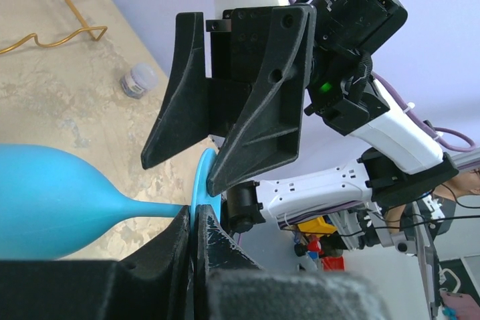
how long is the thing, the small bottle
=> 7.7 cm
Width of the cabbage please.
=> I don't see the cabbage anywhere in the frame.
